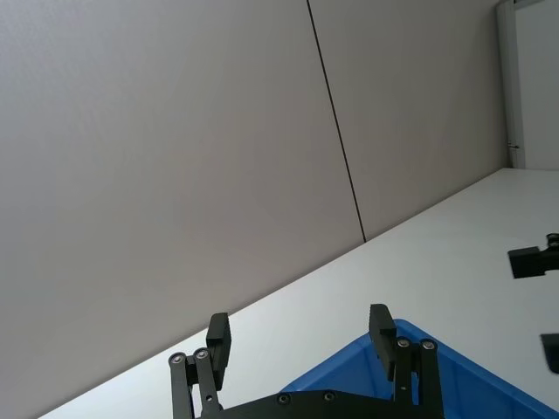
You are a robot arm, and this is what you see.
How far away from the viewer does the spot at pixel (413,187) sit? 69.0 centimetres or so.
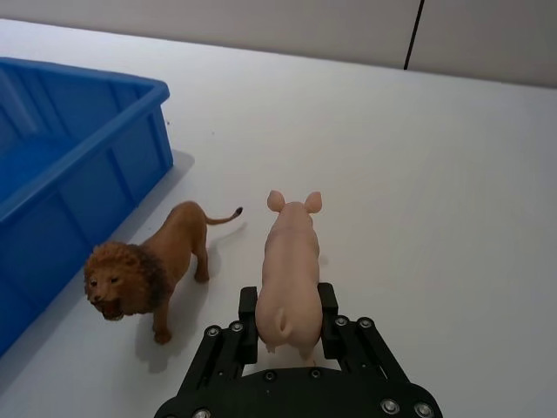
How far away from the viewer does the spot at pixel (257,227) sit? 25.3 centimetres or so.
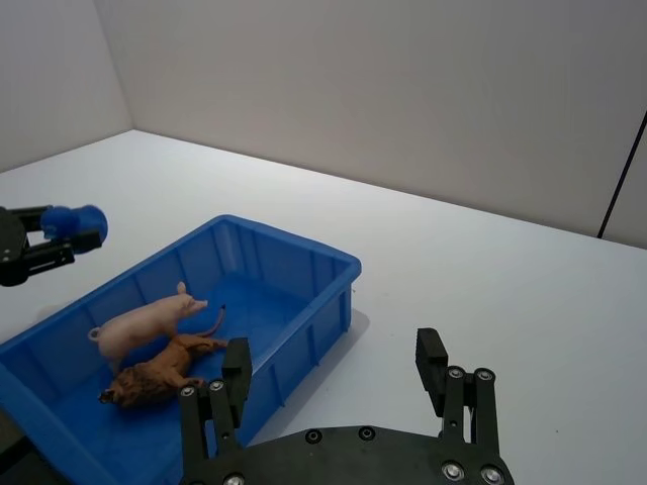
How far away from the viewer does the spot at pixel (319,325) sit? 32.6 centimetres or so.
